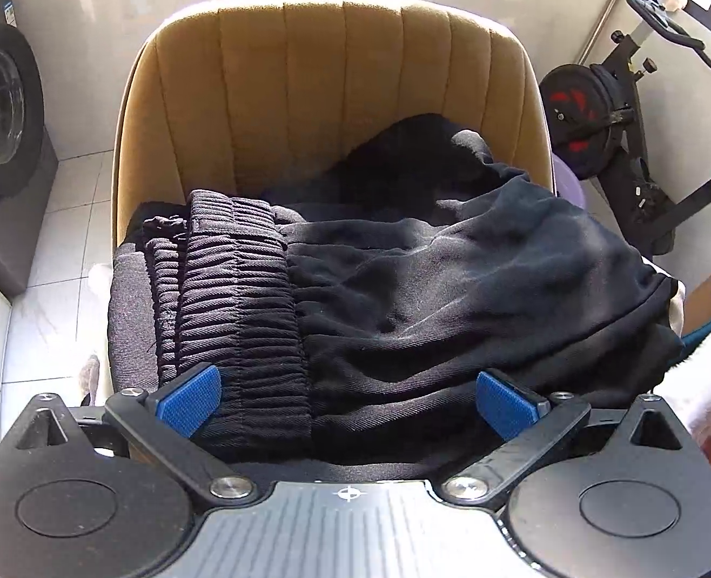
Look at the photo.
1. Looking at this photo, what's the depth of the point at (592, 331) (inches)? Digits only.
7.5
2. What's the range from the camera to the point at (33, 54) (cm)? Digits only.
82.0
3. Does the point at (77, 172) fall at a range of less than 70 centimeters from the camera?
no
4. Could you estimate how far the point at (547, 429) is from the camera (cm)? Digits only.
7.9
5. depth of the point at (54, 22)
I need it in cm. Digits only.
77.8
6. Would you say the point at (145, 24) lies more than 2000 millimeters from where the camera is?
no
